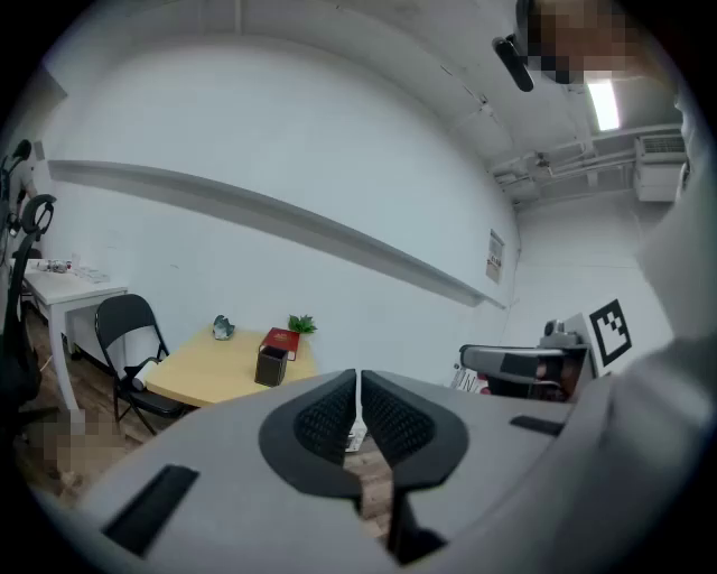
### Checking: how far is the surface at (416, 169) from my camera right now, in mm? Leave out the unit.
1152

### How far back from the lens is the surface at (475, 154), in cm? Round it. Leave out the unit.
155

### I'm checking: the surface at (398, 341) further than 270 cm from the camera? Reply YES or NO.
NO

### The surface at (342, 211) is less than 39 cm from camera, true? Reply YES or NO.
NO

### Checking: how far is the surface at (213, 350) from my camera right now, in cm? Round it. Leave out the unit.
57

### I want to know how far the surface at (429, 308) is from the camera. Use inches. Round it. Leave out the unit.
59

